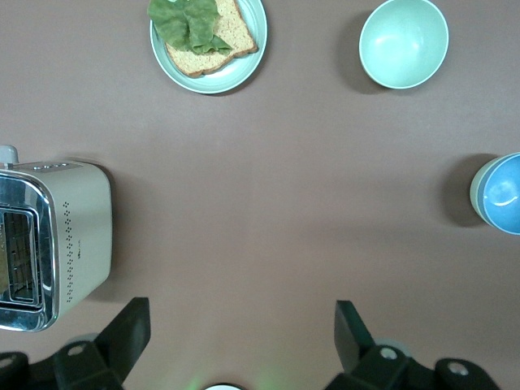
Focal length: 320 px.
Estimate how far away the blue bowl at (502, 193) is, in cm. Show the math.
Real span ~ 11.0 cm
Edge pixels: (494, 159), (494, 227)
Span in pixels = 227 - 159 = 68 px
Distance from the camera = focal length * real span / span in pixels = 320 * 11.0 / 68 = 51.8 cm
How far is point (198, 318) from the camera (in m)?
0.66
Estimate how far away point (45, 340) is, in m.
0.69
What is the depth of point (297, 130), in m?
0.57
